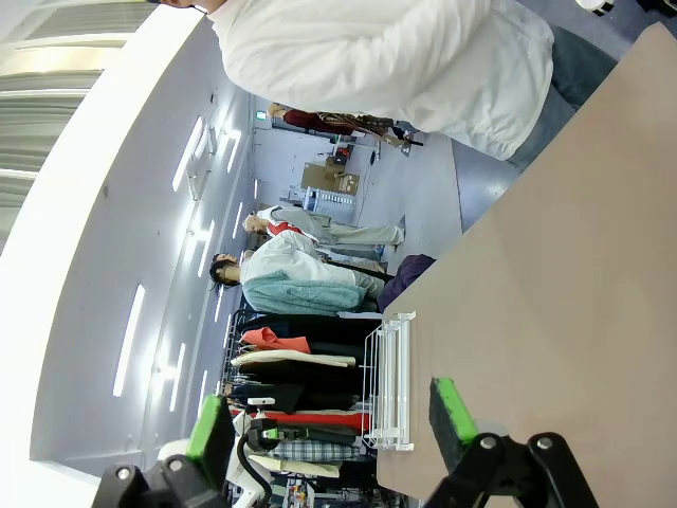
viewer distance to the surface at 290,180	590.6cm.
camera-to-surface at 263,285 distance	219.9cm.
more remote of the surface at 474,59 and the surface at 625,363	The surface at 474,59.
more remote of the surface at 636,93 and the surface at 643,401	The surface at 636,93.
